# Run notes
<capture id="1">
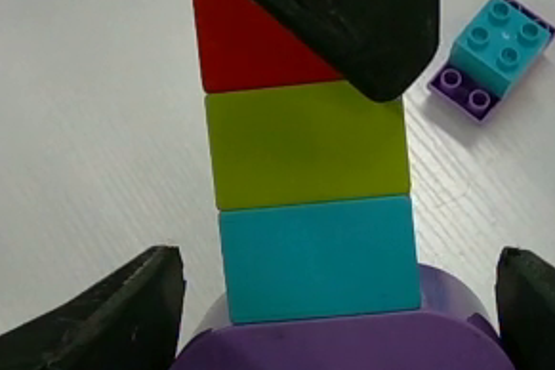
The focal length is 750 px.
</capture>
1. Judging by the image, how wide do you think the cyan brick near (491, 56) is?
1.2 inches
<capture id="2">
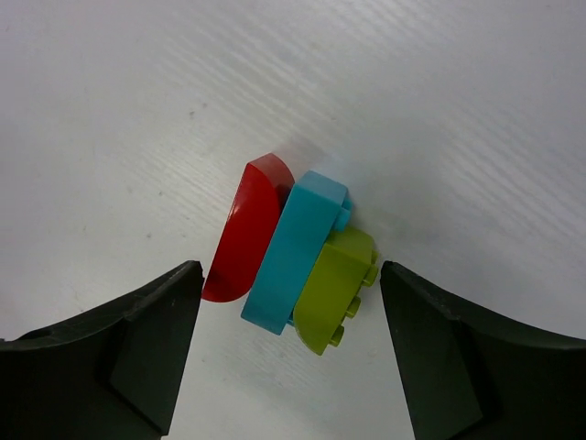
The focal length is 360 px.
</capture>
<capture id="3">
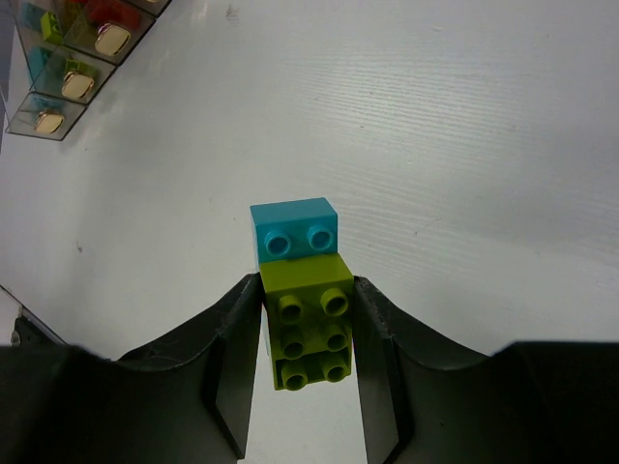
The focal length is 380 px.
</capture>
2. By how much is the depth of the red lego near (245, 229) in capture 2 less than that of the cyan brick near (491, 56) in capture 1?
7.4 inches
